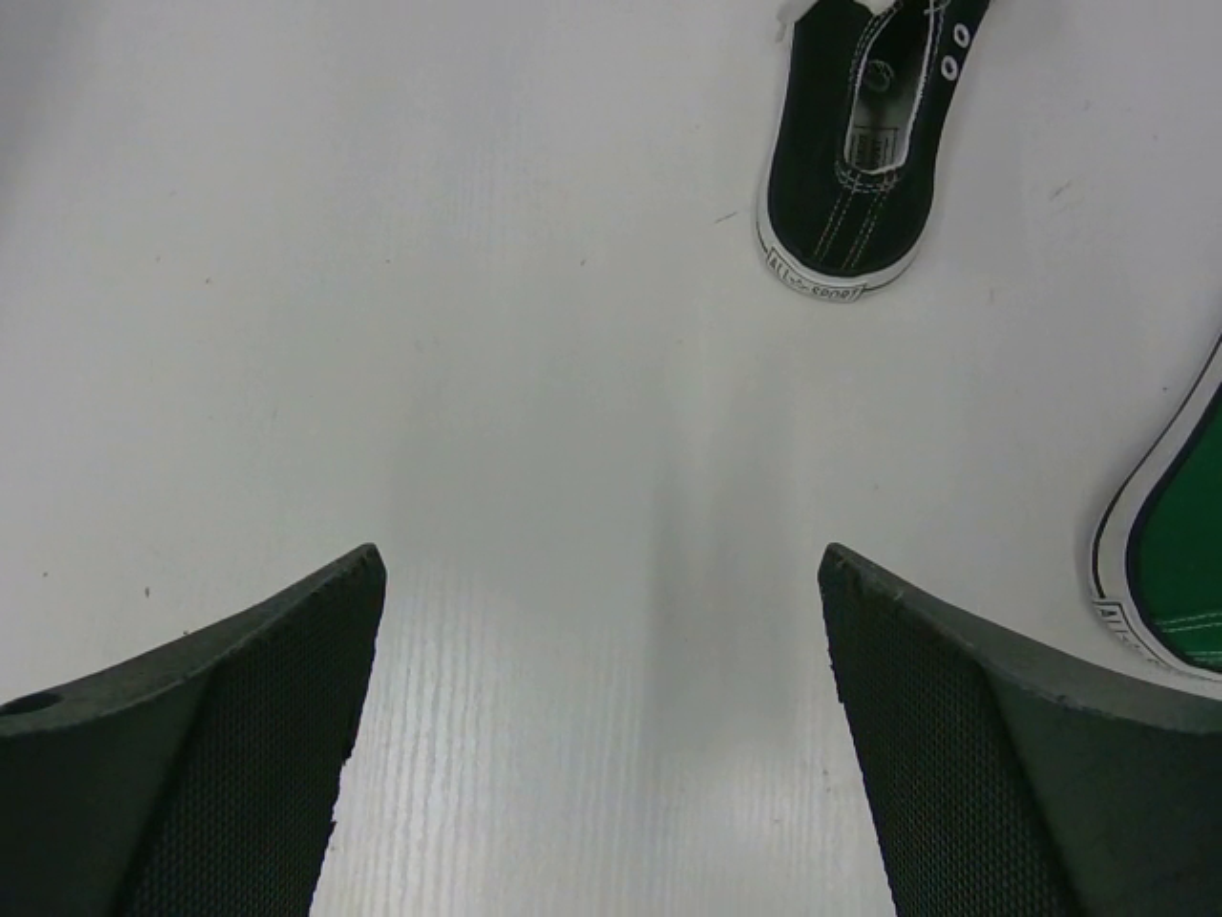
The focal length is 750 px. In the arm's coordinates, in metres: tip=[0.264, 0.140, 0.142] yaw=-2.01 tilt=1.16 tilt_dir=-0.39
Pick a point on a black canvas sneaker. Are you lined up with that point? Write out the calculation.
Black canvas sneaker: at (875, 65)
Spot straight below the gripper: (642, 618)
Error right in the image ≈ 0.093 m
Error up in the image ≈ 0.188 m
Image right, in the arm's axes = (cos(yaw), sin(yaw)) = (cos(-2.01), sin(-2.01)) = (-0.425, -0.905)
Image up, in the arm's axes = (-sin(yaw), cos(yaw)) = (0.905, -0.425)
Move = error right × image right + error up × image up = 0.093 × (-0.425, -0.905) + 0.188 × (0.905, -0.425) = (0.131, -0.164) m
New position = tip + move = (0.264, 0.140) + (0.131, -0.164) = (0.395, -0.024) m
Distance to move = √(0.131² + (-0.164)²) = 0.210 m
Lined up (within 0.02 m)? 0.210 ≥ 0.02, so no
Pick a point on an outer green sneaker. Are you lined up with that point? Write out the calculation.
Outer green sneaker: at (1156, 558)
Spot straight below the gripper: (642, 618)
Error right in the image ≈ 0.161 m
Error up in the image ≈ 0.012 m
Image right, in the arm's axes = (cos(yaw), sin(yaw)) = (cos(-2.01), sin(-2.01)) = (-0.425, -0.905)
Image up, in the arm's axes = (-sin(yaw), cos(yaw)) = (0.905, -0.425)
Move = error right × image right + error up × image up = 0.161 × (-0.425, -0.905) + 0.012 × (0.905, -0.425) = (-0.058, -0.151) m
New position = tip + move = (0.264, 0.140) + (-0.058, -0.151) = (0.206, -0.011) m
Distance to move = √((-0.058)² + (-0.151)²) = 0.162 m
Lined up (within 0.02 m)? 0.162 ≥ 0.02, so no
